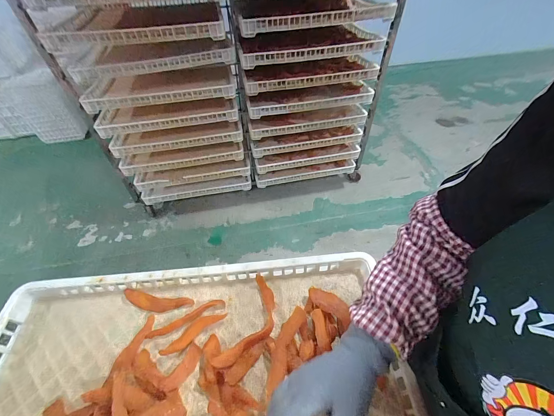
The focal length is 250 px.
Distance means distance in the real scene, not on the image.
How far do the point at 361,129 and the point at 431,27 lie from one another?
0.57 meters

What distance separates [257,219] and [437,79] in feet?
4.13

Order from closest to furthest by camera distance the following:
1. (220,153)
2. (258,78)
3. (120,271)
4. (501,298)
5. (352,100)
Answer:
(501,298) → (258,78) → (352,100) → (220,153) → (120,271)

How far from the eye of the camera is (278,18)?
0.59 m

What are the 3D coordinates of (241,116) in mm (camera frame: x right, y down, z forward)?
(-145, -371, 1016)

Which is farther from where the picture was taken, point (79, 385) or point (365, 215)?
point (365, 215)

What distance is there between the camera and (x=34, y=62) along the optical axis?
3.988ft

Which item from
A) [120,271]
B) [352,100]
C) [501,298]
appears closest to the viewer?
[501,298]

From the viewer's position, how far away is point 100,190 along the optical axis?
4.811 feet

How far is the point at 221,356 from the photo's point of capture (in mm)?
397

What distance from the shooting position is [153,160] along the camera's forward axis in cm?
114.6

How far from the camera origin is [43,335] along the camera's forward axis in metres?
0.44

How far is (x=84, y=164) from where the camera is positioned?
144.7 centimetres

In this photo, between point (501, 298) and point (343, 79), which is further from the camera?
point (343, 79)

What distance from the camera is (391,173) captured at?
1491 millimetres

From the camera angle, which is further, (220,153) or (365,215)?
(365,215)

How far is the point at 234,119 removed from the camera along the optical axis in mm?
1025

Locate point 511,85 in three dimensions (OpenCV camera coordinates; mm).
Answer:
(1238, -644, 1325)

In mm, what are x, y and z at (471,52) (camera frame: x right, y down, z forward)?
(1002, -799, 1295)

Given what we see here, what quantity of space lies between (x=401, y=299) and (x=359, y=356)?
0.270 ft

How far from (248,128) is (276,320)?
2.790 feet

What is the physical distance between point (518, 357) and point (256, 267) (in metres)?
0.37

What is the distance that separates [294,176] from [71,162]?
1280 mm
